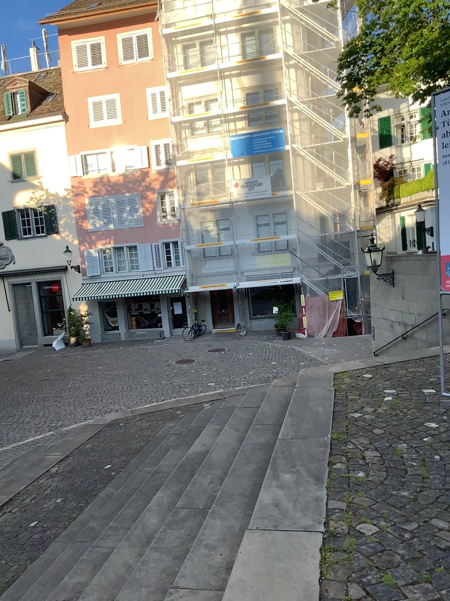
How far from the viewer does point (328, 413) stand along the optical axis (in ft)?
13.6

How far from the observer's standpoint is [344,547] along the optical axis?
222 cm

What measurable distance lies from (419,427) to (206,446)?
1.90 meters

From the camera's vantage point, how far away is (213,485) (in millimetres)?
3443

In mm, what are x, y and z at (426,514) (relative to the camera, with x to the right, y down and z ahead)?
(991, 1076, 2447)

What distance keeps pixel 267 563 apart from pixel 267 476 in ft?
2.95

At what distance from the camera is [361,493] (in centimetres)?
271

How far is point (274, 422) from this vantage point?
4.31 meters

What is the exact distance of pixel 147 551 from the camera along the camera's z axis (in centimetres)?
295

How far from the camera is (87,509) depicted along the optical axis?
4.73 metres

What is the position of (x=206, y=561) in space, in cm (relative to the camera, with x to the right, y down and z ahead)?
(-9, 129, 241)

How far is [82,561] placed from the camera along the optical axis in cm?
340

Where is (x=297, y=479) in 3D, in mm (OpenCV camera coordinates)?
(431, 1079, 2922)

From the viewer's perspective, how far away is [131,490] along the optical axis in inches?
178
